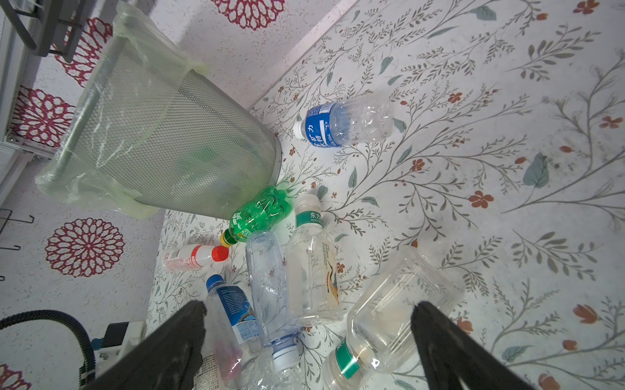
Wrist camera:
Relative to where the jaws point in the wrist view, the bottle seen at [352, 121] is 1.1 in up.
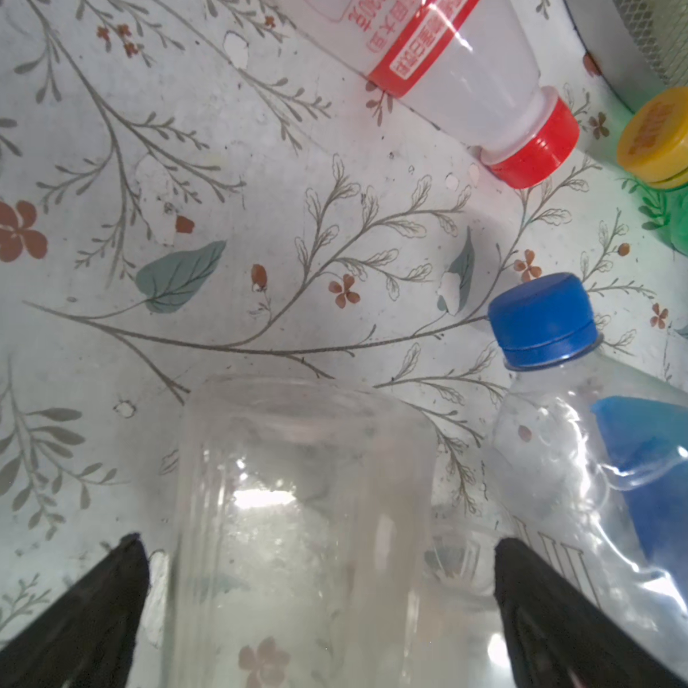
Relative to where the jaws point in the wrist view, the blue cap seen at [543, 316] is 1.5 in up.
